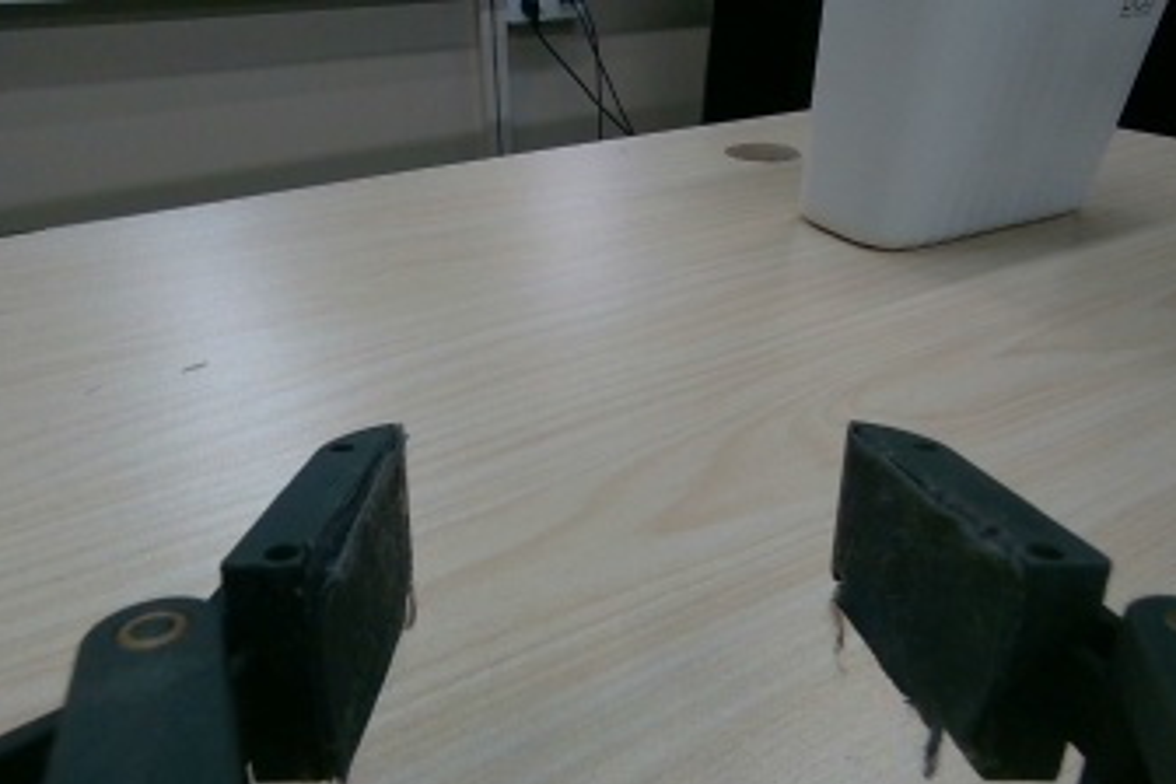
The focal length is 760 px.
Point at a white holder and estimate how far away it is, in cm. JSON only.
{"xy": [964, 117], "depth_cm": 30.9}
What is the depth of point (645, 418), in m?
0.234
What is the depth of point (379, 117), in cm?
152.1
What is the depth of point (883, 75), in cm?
30.8
